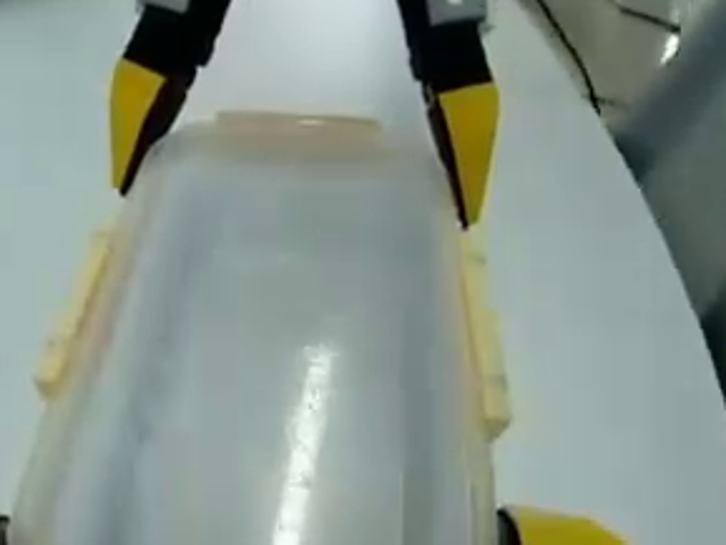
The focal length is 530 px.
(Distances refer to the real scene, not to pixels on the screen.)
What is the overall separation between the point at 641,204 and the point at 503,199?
0.343 feet

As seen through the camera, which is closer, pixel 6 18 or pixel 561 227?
pixel 561 227

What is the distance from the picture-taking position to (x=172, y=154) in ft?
0.576

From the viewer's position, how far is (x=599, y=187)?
1.046ft

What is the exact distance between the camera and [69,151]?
289mm

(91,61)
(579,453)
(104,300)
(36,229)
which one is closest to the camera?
(104,300)

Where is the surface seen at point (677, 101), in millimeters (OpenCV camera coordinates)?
(234, -119, 324)

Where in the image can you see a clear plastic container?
(265, 395)

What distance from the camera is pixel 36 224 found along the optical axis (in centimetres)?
24.6

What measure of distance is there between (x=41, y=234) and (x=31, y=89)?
0.183 metres

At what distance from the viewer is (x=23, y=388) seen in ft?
0.608

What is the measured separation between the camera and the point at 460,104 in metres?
0.173

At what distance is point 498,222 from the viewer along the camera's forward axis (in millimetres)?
283

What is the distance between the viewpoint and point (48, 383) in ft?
0.384

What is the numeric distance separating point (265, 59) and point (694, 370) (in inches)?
14.03

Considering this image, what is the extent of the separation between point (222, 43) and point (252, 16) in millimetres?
65

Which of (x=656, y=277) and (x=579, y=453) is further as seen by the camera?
(x=656, y=277)

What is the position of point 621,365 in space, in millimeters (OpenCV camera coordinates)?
(125, 43, 231)
